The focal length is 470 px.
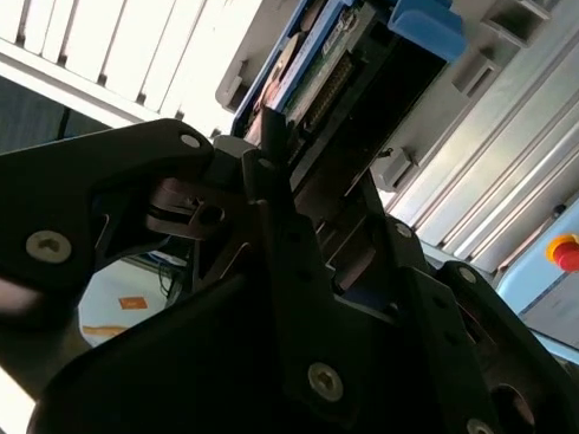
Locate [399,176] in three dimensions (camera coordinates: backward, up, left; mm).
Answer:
(-452, 39, -106)

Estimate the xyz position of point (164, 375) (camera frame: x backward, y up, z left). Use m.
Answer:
(-0.065, -0.022, 0.017)

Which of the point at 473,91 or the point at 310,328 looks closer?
the point at 310,328

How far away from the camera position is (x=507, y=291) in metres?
0.510

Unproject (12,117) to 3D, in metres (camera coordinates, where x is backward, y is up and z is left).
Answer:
(-1.318, 0.291, 0.814)

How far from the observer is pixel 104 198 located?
9.2cm

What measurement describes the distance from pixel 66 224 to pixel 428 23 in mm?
93

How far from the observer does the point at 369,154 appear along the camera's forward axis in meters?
0.137

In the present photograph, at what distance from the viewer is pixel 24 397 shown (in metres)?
0.065

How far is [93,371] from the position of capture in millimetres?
62

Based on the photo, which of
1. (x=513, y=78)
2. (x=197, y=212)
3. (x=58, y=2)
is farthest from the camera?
(x=513, y=78)

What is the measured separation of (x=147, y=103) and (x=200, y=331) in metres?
0.408

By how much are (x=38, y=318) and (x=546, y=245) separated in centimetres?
50.3

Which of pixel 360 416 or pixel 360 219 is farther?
pixel 360 219

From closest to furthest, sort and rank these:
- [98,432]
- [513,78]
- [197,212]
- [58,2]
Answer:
[98,432] → [197,212] → [58,2] → [513,78]

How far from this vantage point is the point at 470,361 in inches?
3.41

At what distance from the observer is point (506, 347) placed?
108 millimetres

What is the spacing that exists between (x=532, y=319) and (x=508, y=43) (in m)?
0.311

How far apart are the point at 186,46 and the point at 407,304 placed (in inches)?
14.79

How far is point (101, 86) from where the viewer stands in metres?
0.434

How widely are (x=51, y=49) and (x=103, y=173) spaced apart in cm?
39.7

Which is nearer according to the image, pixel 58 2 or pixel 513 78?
pixel 58 2

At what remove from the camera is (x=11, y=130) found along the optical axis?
4.408 ft
